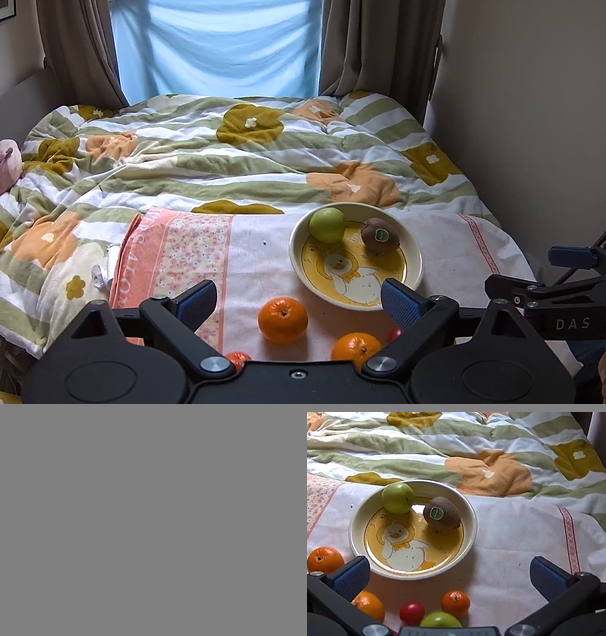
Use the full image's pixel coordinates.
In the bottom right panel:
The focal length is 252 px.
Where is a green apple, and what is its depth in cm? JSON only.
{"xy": [397, 498], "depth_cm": 40.1}
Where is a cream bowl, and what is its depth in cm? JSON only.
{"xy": [471, 528], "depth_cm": 37.9}
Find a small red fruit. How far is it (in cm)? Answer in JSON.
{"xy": [411, 612], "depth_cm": 28.8}
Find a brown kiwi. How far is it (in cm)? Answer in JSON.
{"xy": [442, 513], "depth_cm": 38.0}
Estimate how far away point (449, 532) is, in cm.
39.0
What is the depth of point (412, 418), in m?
1.024
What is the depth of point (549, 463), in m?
0.805
